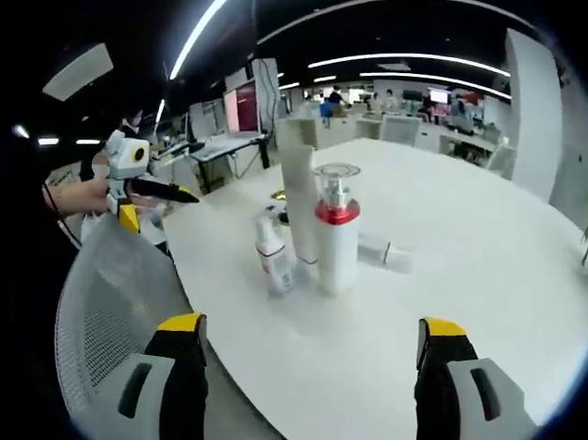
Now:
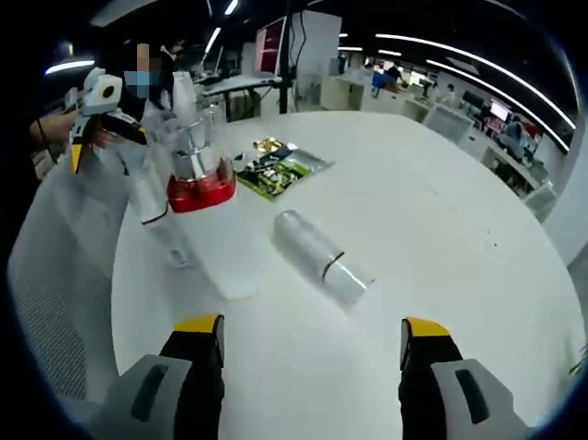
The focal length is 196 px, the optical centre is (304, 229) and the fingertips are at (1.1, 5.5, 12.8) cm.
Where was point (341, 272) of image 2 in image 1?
[395, 254]
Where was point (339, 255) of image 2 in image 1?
[388, 244]
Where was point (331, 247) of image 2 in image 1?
[381, 241]
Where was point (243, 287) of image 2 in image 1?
[348, 281]
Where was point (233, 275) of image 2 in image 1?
[347, 273]
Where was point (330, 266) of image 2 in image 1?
[387, 253]
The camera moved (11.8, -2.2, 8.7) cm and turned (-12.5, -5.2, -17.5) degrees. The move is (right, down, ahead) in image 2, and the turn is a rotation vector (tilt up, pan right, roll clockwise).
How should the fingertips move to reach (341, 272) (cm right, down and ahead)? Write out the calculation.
Match in image 1: (395, 254)
Lens distortion: too large to triangulate
Depth by eye ≈ 17.5 cm
Right of the camera ≈ 3.3 cm
Down from the camera ≈ 4.0 cm
From the fingertips = (right, down, depth) − fingertips = (3.3, 4.0, 17.5) − (1.1, 5.5, 12.8) = (2.2, -1.5, 4.7) cm
Between the fingers? no
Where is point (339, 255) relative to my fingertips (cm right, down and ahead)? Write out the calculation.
Match in image 1: (388, 244)
Lens distortion: too large to triangulate
Depth by eye ≈ 18.3 cm
Right of the camera = (x − centre x) × depth ÷ focal length = (339 − 304) × 18.3 ÷ 196 = 3.3 cm
Down from the camera = (y − centre y) × depth ÷ focal length = (255 − 229) × 18.3 ÷ 196 = 2.4 cm
From the fingertips = (right, down, depth) − fingertips = (3.3, 2.4, 18.3) − (1.1, 5.5, 12.8) = (2.2, -3.1, 5.5) cm
Between the fingers? no
